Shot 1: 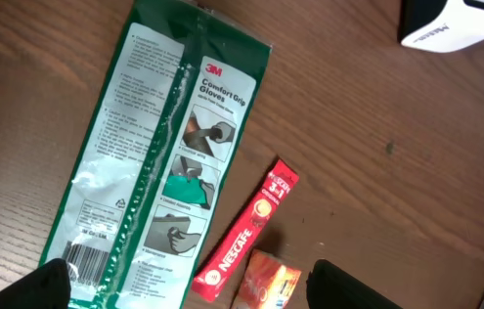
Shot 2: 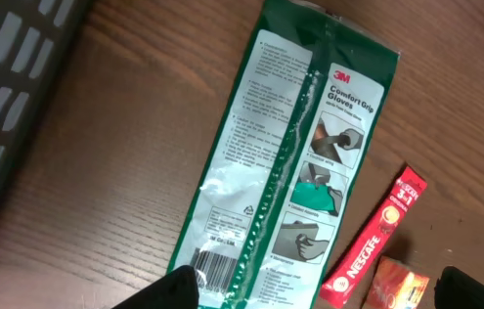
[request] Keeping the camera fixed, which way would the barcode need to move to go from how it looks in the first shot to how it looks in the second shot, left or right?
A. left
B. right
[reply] B
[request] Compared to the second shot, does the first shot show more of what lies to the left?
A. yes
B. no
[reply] B
